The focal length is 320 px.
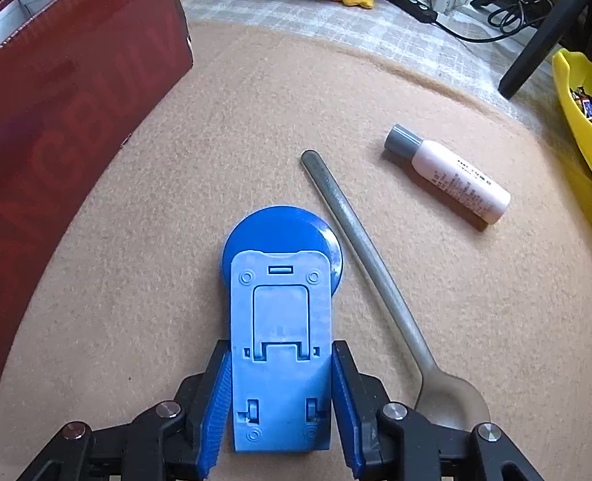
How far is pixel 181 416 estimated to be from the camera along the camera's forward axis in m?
0.071

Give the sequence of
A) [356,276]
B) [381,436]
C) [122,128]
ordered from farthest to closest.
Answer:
[122,128] → [356,276] → [381,436]

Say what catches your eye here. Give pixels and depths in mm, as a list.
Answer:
- metal spoon (363, 249): 141 mm
- blue phone stand (279, 337): 110 mm
- small bottle (451, 179): 145 mm
- tan desk (487, 348): 128 mm

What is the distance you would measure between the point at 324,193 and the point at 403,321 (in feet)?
0.229

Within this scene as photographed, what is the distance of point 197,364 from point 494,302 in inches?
5.64

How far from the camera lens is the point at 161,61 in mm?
163

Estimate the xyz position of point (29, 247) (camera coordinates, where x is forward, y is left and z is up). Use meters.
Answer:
(0.123, 0.136, 0.000)

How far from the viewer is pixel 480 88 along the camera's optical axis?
19.9 cm

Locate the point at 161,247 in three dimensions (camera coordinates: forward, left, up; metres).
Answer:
(0.144, 0.064, -0.003)

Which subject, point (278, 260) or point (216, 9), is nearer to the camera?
point (278, 260)

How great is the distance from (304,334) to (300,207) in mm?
64

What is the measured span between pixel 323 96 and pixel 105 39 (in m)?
0.129

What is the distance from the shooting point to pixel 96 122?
139mm

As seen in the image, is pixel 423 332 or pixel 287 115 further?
pixel 287 115

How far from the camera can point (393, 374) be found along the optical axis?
0.124 m

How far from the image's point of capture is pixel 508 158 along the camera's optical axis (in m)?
0.171

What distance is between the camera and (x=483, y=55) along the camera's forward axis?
22.1 cm

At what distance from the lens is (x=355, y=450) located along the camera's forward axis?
0.065m
